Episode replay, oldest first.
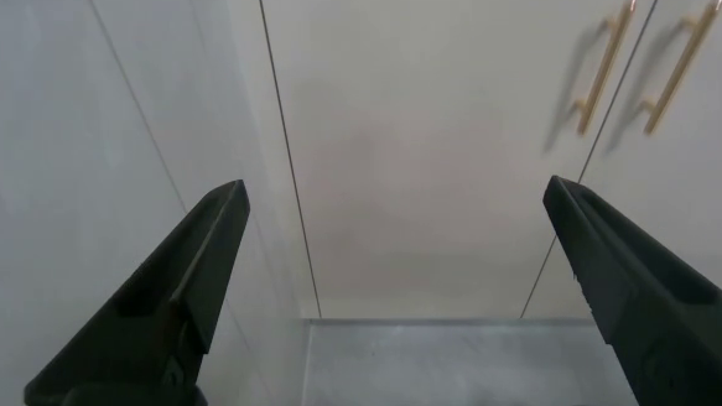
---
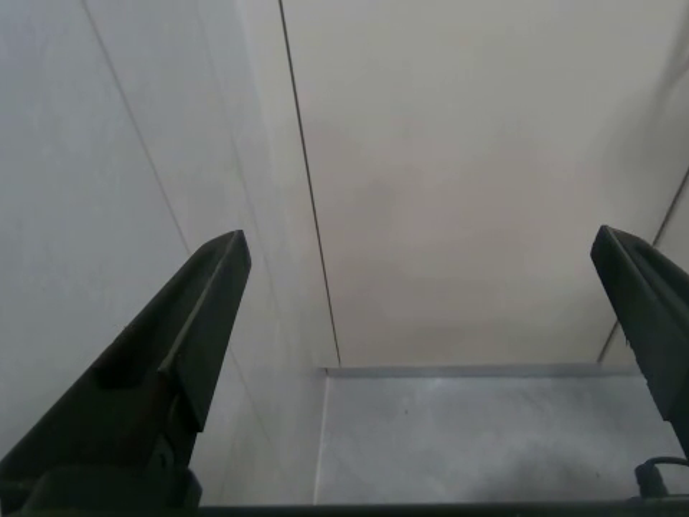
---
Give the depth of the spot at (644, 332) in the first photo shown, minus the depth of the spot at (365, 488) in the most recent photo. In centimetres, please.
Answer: -56.2 cm
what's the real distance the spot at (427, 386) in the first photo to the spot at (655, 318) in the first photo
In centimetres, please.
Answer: around 74.3 cm
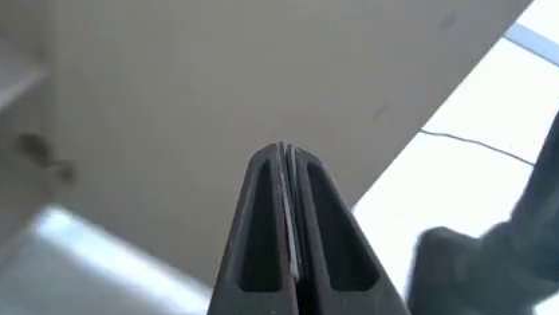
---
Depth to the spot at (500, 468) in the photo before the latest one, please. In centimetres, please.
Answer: around 64.8 cm
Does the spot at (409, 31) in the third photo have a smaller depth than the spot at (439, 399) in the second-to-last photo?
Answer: yep
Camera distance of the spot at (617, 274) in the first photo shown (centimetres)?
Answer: around 9.2 cm
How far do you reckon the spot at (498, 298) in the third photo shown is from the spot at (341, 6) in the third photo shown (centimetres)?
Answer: around 30.0 cm
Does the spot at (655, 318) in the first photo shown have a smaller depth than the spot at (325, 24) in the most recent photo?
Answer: yep
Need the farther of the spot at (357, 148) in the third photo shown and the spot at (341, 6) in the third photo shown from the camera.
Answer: the spot at (357, 148) in the third photo shown
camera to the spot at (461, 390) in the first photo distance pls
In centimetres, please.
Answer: around 74.2 cm
